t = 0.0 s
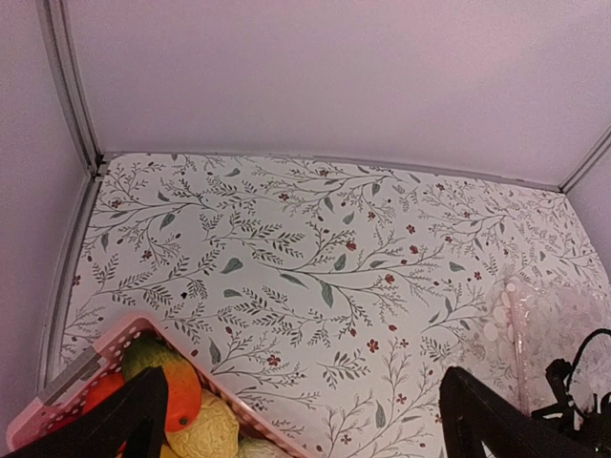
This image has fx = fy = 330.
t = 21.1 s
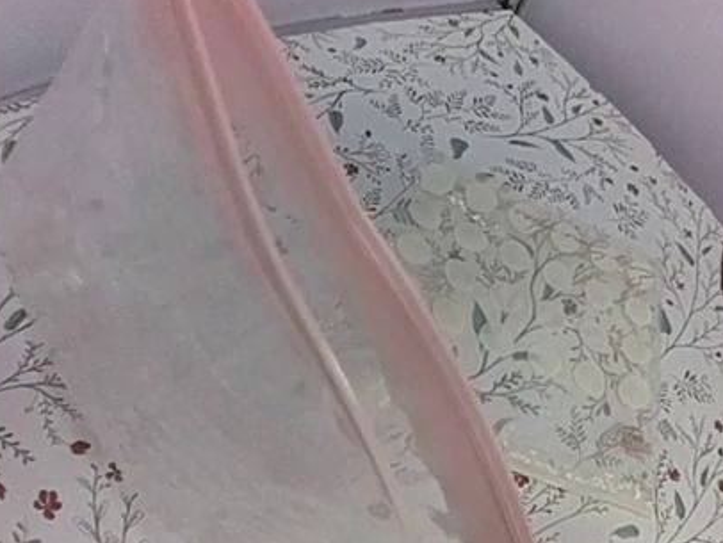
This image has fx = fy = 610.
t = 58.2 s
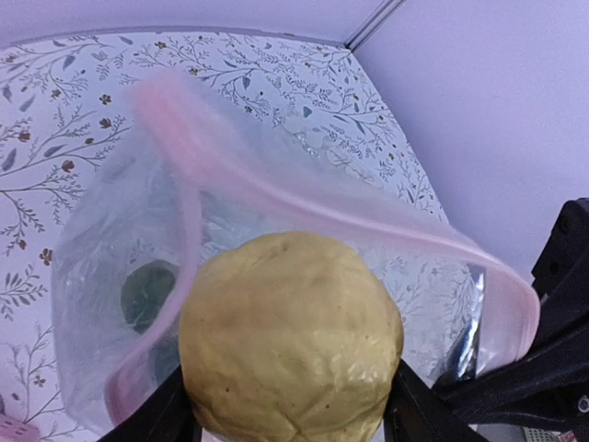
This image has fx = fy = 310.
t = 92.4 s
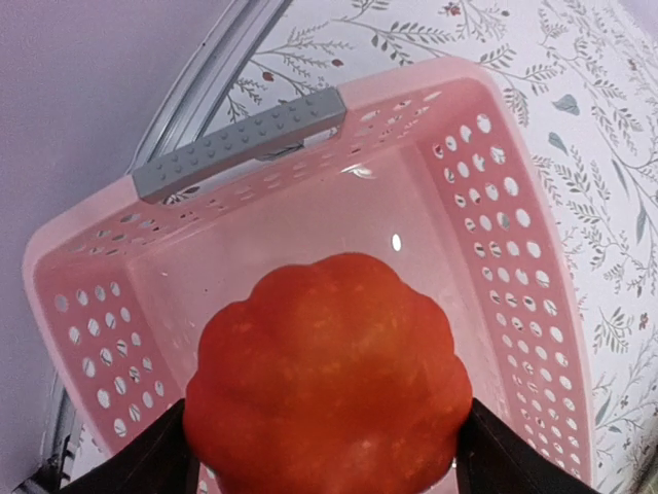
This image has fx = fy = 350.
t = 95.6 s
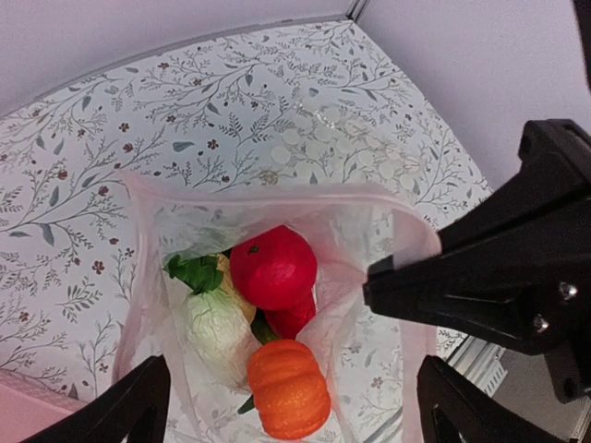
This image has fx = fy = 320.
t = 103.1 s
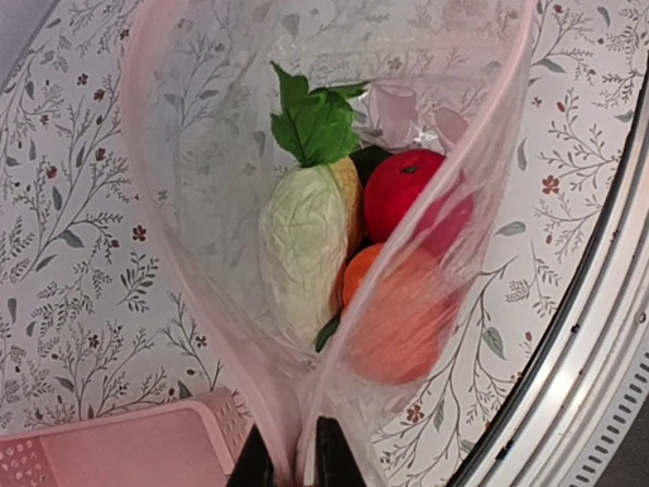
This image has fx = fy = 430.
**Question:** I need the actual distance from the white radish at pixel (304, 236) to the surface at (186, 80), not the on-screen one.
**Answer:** Roughly 28.6 cm

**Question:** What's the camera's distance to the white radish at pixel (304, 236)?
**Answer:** Roughly 21.9 cm

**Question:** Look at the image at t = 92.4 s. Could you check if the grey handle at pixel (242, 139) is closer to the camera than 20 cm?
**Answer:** Yes

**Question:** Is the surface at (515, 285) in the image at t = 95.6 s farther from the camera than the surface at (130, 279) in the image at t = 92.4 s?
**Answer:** No

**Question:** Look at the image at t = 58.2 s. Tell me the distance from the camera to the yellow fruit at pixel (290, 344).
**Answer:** Roughly 6.6 cm

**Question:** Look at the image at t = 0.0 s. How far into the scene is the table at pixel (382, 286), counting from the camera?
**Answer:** Roughly 44.4 cm

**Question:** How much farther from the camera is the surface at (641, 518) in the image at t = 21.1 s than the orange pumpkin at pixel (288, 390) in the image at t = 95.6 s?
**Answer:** 19.7 cm

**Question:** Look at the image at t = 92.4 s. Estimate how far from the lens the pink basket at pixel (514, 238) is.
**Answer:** Roughly 14.8 cm

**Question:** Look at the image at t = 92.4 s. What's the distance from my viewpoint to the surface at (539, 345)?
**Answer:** Roughly 15.4 cm

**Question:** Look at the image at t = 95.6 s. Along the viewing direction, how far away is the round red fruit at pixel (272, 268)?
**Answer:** Roughly 24.5 cm

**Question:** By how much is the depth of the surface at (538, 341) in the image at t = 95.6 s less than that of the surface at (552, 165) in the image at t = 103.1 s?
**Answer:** 27.4 cm

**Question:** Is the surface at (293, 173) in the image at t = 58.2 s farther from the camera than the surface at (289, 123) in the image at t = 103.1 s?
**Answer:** Yes

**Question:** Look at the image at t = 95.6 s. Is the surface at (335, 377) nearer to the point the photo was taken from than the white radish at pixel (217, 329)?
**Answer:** No

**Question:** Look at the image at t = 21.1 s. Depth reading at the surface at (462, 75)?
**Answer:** Roughly 63.5 cm

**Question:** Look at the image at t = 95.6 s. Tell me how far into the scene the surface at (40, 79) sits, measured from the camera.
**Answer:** Roughly 37.6 cm

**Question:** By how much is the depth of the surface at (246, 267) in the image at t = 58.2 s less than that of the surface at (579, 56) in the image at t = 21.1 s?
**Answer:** 69.6 cm

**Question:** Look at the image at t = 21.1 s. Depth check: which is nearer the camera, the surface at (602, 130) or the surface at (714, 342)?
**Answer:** The surface at (714, 342)

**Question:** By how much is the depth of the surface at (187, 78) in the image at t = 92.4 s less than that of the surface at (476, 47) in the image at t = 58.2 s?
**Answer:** 30.2 cm

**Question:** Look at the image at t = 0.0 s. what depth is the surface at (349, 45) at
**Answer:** Roughly 41.6 cm

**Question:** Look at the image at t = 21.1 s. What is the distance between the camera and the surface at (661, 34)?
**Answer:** Roughly 66.2 cm

